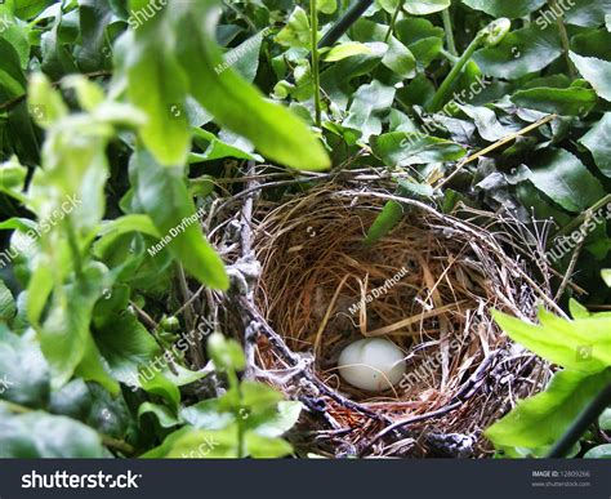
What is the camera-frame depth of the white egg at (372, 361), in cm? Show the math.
Opposite edges: (337, 364), (406, 364)
Physical size across the view ≈ 2.8 cm
Size in pixels = 406 - 337 = 69 px
Focal length ≈ 1490 px
Depth = focal length × physical size / size in pixels = 1490 × 2.8 / 69 = 60.5 cm
